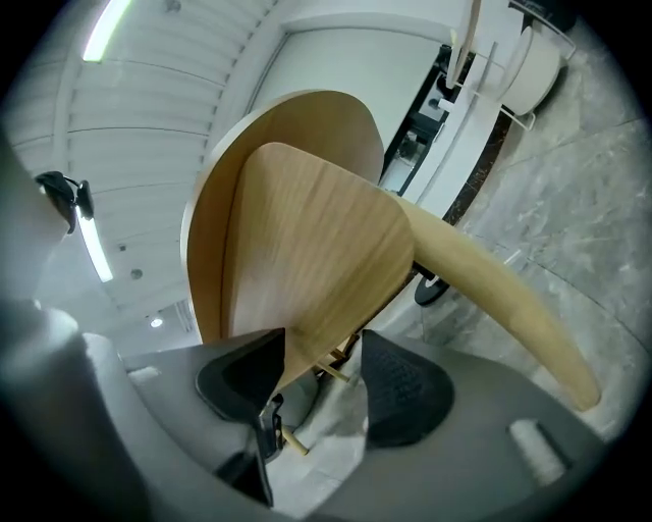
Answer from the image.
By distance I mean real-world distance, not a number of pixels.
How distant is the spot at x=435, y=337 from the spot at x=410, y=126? 148.7 centimetres
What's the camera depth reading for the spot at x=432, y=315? 47.7 centimetres
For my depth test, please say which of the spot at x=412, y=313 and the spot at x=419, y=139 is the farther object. The spot at x=419, y=139
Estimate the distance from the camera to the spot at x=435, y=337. 38.6 centimetres
